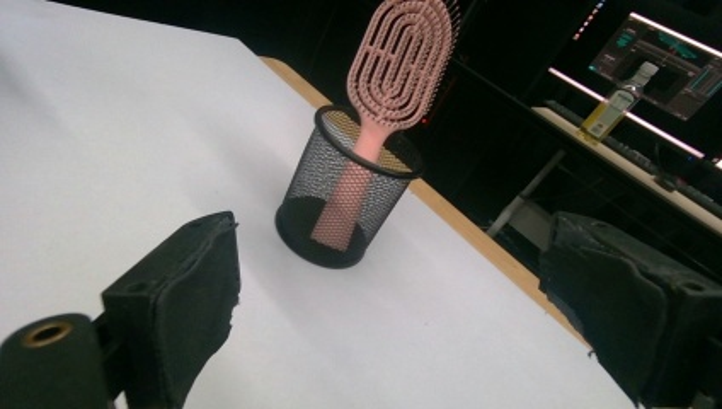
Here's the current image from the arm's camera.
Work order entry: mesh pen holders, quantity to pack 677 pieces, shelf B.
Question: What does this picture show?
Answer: It shows a robot gripper facing a black mesh cup that holds a pink hairbrush on a white tabletop.

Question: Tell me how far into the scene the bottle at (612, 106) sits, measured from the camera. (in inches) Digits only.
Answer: 41.8

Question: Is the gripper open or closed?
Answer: It is open.

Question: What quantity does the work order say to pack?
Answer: 677 pieces

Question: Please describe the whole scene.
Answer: A pink hairbrush stands in a black mesh holder on a white surface with a wooden edge, and two dark gripper fingers reach in from the bottom left and right. In the dark background, a bottle with yellowish liquid stands on another table near a lit screen.

